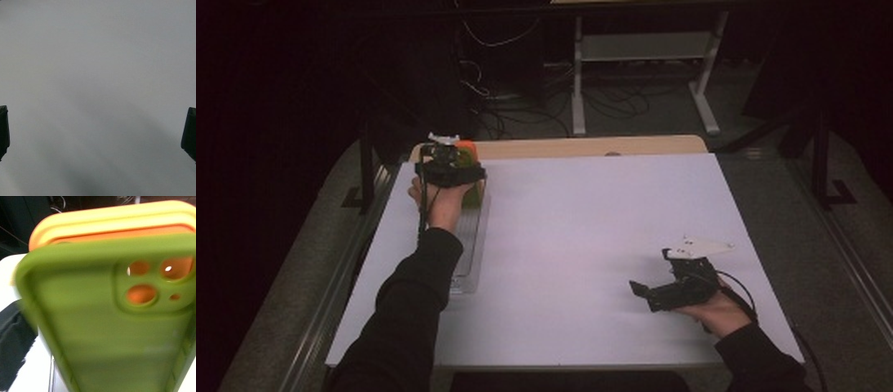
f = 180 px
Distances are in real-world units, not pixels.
point-to-point distance pixel 119,86–pixel 10,177: 13.1 centimeters.
point-to-point distance pixel 113,101–pixel 126,48: 8.4 centimeters.
point-to-point distance pixel 10,103–pixel 124,62: 13.3 centimeters.
